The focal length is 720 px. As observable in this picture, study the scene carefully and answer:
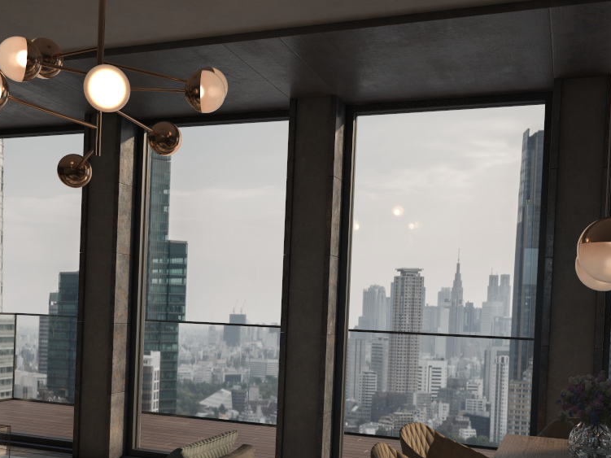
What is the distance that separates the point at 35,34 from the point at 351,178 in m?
2.46

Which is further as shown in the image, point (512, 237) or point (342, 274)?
point (342, 274)

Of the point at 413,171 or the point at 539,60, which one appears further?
the point at 413,171

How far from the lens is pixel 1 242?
692cm

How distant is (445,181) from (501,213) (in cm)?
49

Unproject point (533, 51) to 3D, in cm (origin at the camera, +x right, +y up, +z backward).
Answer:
(138, 106, -460)

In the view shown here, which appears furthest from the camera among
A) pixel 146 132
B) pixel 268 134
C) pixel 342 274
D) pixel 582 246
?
pixel 146 132

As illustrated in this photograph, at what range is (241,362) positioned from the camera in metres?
5.92

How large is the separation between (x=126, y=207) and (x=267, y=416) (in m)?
2.17

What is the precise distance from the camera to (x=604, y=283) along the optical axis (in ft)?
10.5

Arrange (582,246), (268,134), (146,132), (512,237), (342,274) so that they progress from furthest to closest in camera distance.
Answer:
(146,132), (268,134), (342,274), (512,237), (582,246)

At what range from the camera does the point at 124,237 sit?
622cm

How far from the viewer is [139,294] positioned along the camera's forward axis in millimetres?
6310

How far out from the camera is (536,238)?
5.25m

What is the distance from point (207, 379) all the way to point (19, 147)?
9.69 ft

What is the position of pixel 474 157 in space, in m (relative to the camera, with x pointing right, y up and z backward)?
(1.25, 0.52, -5.48)

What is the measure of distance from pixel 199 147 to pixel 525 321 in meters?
3.05

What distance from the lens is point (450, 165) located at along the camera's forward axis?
5.53 m

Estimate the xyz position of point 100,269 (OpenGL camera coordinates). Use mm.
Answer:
(-1773, -350, -6179)

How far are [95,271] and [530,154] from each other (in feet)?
12.0

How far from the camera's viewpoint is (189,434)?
5996mm

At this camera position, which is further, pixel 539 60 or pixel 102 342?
pixel 102 342

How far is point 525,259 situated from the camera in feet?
17.2
